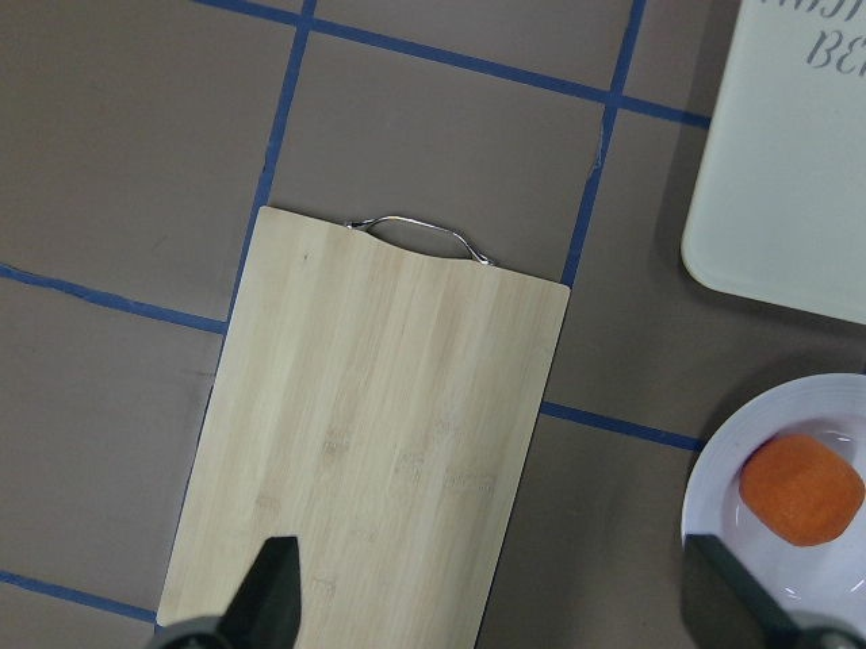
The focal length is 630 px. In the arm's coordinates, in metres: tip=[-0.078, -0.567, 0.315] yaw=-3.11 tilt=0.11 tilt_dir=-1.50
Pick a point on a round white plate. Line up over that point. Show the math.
Round white plate: pixel (816, 582)
Where the gripper would land: (459, 402)
Gap right in the picture ≈ 0.271 m
Gap up in the picture ≈ -0.145 m
Picture right, in the arm's axes = (cos(yaw), sin(yaw)) = (cos(-3.11), sin(-3.11)) = (-1.000, -0.032)
Picture up, in the arm's axes = (-sin(yaw), cos(yaw)) = (0.032, -1.000)
Move = gap right × picture right + gap up × picture up = 0.271 × (-1.000, -0.032) + (-0.145) × (0.032, -1.000) = (-0.276, 0.136) m
Goal = tip + move = (-0.078, -0.567) + (-0.276, 0.136) = (-0.354, -0.431) m
Length of the move = √((-0.276)² + 0.136²) = 0.308 m
Lined up already (within 0.02 m)? 0.308 ≥ 0.02, so no
